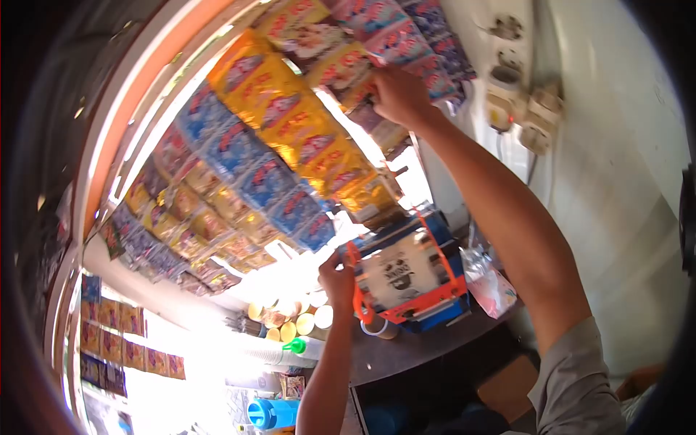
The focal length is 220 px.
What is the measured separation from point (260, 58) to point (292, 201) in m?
0.265

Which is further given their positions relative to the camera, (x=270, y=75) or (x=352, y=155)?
(x=352, y=155)

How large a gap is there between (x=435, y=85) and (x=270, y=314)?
92.1 cm

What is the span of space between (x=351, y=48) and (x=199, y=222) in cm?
43.1

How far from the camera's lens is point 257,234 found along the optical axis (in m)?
0.452

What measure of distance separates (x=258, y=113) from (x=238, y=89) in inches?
1.94

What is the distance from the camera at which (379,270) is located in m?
0.325

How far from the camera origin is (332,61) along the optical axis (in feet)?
0.861

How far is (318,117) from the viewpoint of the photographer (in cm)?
31.1

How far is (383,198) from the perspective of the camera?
441mm

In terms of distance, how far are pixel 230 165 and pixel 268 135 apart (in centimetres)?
8.2

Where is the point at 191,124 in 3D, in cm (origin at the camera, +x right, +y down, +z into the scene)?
(-26.0, -15.0, 25.8)

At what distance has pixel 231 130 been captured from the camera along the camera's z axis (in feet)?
0.945

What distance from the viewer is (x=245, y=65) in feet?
0.744

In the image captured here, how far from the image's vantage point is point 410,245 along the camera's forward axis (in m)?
0.324

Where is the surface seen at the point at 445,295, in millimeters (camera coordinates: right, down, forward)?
(194, 163, 440)

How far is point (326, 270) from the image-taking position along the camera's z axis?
1.278 feet

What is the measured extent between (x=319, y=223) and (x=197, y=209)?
0.876 ft

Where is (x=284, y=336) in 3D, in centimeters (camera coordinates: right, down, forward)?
(-27.7, 45.4, 75.8)
